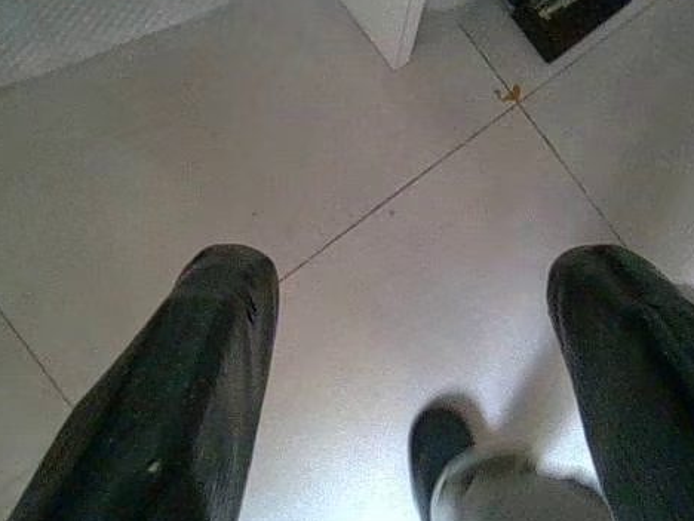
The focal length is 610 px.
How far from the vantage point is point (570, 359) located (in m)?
0.099

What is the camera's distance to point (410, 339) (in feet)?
2.096

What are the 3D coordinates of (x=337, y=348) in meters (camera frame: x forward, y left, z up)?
(0.640, 0.010, -0.091)

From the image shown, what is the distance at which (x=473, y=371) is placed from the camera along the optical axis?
25.09 inches

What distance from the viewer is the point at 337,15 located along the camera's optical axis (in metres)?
0.638

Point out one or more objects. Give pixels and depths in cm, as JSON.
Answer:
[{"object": "floor tiles", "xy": [384, 83], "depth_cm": 64.1}]

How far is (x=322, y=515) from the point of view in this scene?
640mm

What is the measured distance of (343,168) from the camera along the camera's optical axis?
25.24 inches

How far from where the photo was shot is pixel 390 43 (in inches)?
23.13

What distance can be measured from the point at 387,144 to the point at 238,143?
15.9 cm

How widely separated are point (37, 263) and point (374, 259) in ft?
1.153

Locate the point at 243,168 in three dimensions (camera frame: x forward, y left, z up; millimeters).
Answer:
(642, 109, 98)

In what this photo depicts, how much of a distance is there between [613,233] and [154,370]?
0.651 metres

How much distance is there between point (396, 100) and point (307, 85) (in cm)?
9.6

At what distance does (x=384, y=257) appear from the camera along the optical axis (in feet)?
2.101
